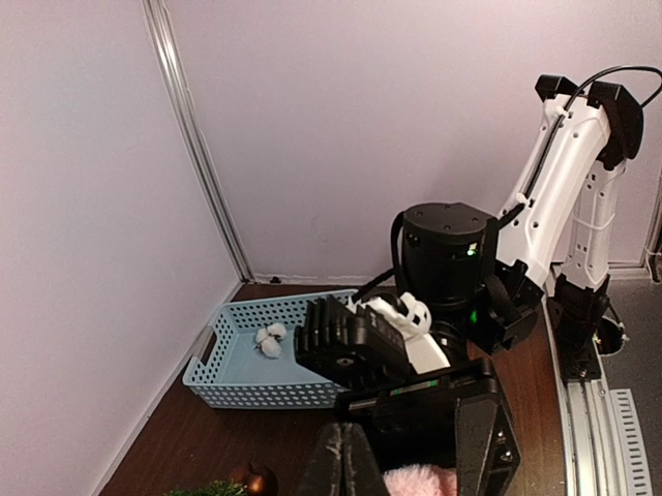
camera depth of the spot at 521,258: 26.2 cm
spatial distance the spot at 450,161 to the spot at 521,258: 41.9 cm
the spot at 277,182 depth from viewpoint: 76.6 cm
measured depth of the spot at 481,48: 49.6 cm
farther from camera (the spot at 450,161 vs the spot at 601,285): the spot at 450,161
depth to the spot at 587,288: 40.2 cm
